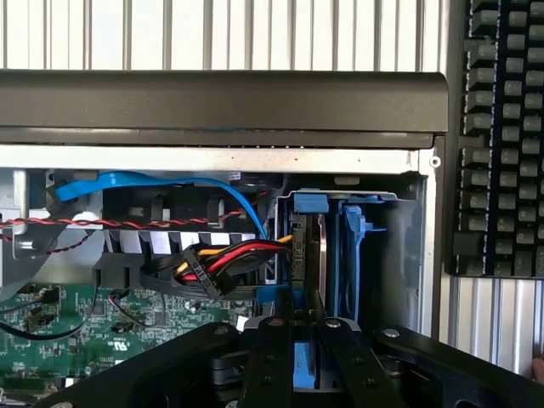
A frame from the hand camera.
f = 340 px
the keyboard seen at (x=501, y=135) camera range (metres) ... 0.28
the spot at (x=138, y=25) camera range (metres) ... 0.33
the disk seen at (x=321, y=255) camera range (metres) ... 0.17
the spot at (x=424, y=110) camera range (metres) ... 0.15
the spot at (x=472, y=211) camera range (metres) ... 0.29
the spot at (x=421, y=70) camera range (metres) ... 0.33
